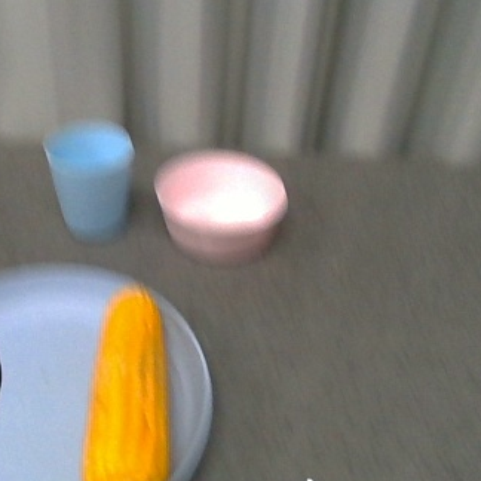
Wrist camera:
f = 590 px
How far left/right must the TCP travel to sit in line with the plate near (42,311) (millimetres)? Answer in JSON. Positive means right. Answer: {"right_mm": -118}
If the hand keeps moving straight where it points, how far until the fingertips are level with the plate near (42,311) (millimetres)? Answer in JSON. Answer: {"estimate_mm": 285}
